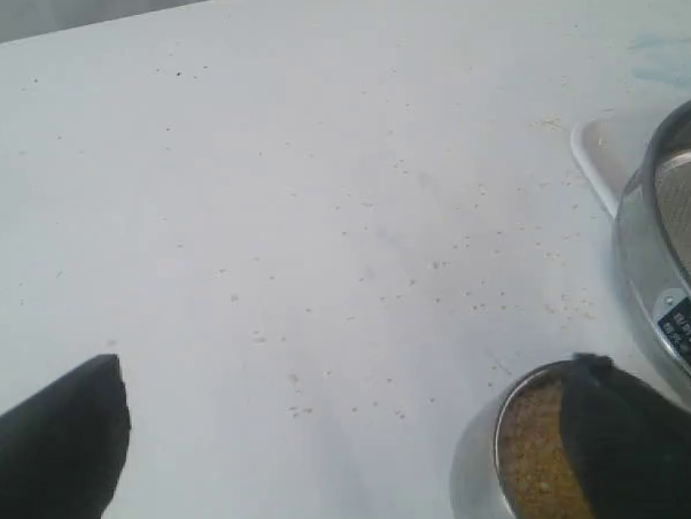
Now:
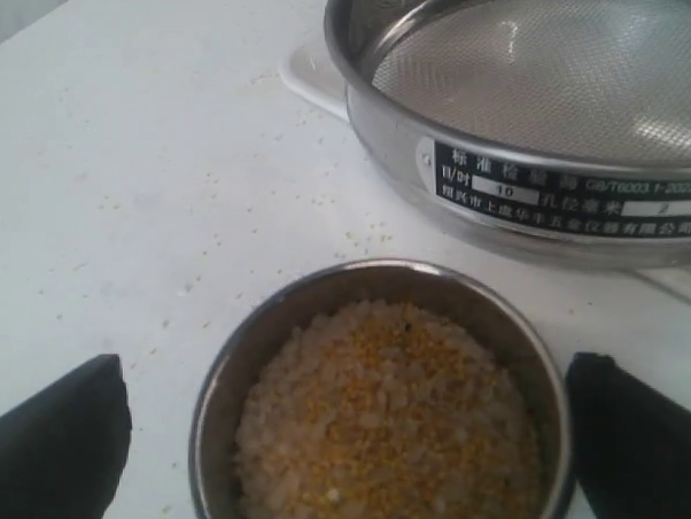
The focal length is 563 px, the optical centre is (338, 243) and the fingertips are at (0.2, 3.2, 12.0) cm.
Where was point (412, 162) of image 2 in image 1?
[656, 292]
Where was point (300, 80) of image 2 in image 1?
[584, 151]
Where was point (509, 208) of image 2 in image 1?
out of view
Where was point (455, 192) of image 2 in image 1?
[673, 332]
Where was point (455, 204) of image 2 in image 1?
[666, 339]
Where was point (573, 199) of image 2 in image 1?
out of view
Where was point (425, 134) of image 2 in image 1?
[681, 287]
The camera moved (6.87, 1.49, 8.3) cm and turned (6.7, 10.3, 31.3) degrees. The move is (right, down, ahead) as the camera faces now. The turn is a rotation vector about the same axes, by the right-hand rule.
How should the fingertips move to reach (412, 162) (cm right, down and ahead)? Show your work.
In image 1: (656, 292)
Lens distortion: small
Corrected for the turn = (656, 292) rotated by (-6.7, -10.3, -31.3) degrees = (536, 215)
Disparity in x = 536 − 412 = 124 px
Pixels from centre = 536 − 338 = 198 px
Depth = (focal length × move right − pixels from centre × move ahead) ÷ disparity = (563 × 6.87 − 198 × 8.3) ÷ 124 = (3867.81 − 1643.4) ÷ 124 = 2224.41 ÷ 124 = 17.9 cm
Right of the camera = (x − centre x) × depth ÷ focal length = (412 − 338) × 17.9 ÷ 563 = 2.4 cm
Down from the camera = (y − centre y) × depth ÷ focal length = (162 − 243) × 17.9 ÷ 563 = -2.6 cm
Offset = (right, down, depth) − fingertips = (2.4, -2.6, 17.9) − (0.2, 3.2, 12.0) = (2.2, -5.8, 5.9) cm
Is that point where the fingertips would close? no
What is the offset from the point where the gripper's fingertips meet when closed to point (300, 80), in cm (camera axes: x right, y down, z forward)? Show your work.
In image 1: (584, 151)
Lens distortion: small
Corrected for the turn = (584, 151) rotated by (-6.7, -10.3, -31.3) degrees = (412, 138)
Disparity in x = 412 − 300 = 112 px
Pixels from centre = 412 − 338 = 74 px
Depth = (focal length × move right − pixels from centre × move ahead) ÷ disparity = (563 × 6.87 − 74 × 8.3) ÷ 112 = (3867.81 − 614.2) ÷ 112 = 3253.61 ÷ 112 = 29.1 cm
Right of the camera = (x − centre x) × depth ÷ focal length = (300 − 338) × 29.1 ÷ 563 = -2.0 cm
Down from the camera = (y − centre y) × depth ÷ focal length = (80 − 243) × 29.1 ÷ 563 = -8.4 cm
Offset = (right, down, depth) − fingertips = (-2.0, -8.4, 29.1) − (0.2, 3.2, 12.0) = (-2.2, -11.6, 17.1) cm
Is that point where the fingertips would close? no
